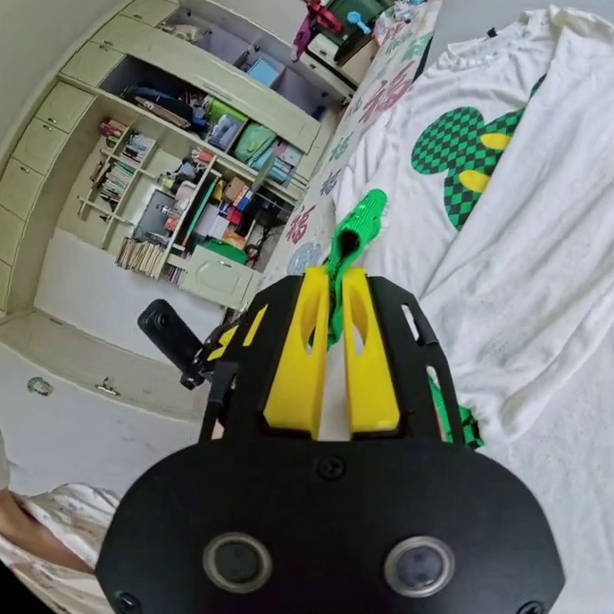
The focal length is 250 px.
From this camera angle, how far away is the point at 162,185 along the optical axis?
2.665m

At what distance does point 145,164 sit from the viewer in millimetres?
2542

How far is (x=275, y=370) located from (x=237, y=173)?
9.973 feet

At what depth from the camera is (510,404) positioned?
0.505ft

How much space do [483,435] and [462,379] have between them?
0.177 feet

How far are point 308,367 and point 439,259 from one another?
10.54 inches

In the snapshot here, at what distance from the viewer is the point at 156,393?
2.539 metres

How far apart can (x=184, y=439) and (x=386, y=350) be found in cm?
260.4

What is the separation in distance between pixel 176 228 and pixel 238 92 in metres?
1.766

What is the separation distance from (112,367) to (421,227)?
338.6cm

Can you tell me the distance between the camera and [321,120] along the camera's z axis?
283.1 cm

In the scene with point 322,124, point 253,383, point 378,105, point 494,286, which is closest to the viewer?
point 253,383

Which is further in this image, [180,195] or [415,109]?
[180,195]

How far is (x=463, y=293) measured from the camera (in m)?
0.227

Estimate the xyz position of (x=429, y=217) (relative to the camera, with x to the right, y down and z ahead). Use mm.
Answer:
(171, -123, 310)

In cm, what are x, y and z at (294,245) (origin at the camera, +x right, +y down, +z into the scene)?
(-4.2, -19.0, 77.2)

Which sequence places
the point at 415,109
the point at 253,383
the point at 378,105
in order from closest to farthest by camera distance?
the point at 253,383 < the point at 415,109 < the point at 378,105

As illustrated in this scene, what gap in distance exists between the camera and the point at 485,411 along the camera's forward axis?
16.8 cm

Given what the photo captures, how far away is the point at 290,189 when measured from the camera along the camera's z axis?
2771mm

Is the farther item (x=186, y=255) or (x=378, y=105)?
(x=186, y=255)

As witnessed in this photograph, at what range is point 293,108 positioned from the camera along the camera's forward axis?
8.419 ft

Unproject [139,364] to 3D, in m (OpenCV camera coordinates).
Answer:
(-2.168, 0.791, 2.870)

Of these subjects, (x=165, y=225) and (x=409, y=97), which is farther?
(x=165, y=225)
